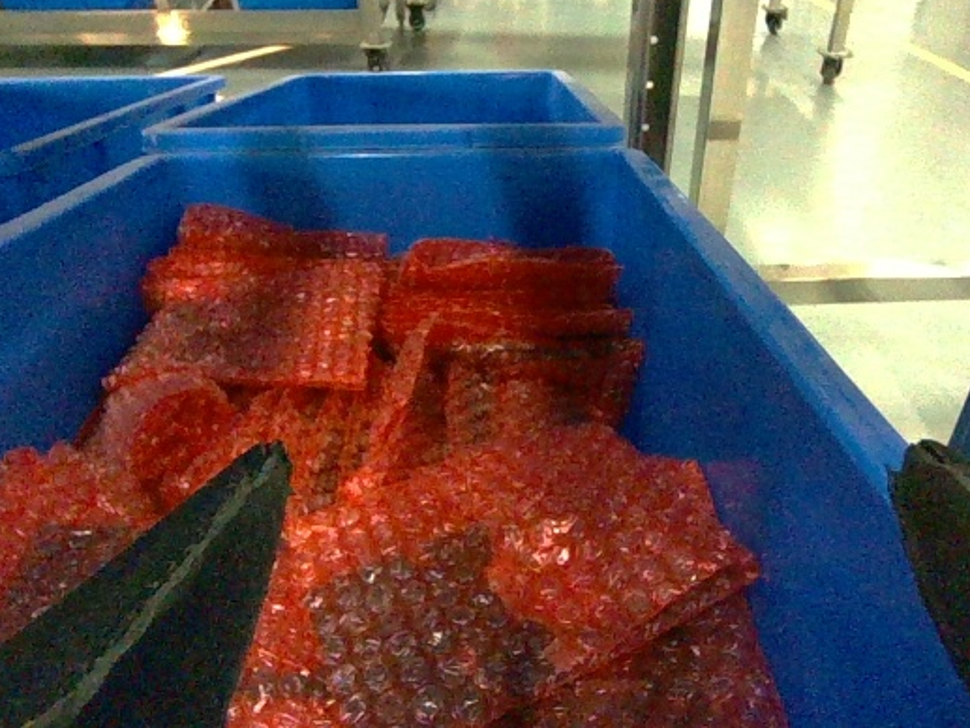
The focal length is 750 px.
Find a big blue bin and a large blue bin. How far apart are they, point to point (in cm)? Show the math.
Big blue bin: at (740, 394), depth ~ 28.0 cm
Large blue bin: at (486, 107), depth ~ 97.9 cm
Gap in the image plane ~ 30.6 cm
Depth gap = 97.9 - 28.0 = 69.9 cm
Total distance = sqrt(gap in the image plane**2 + depth gap**2) = sqrt(30.6**2 + 69.9**2) = 76.3 cm
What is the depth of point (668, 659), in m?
0.235
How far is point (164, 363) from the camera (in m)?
0.397
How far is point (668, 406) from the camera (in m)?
0.384
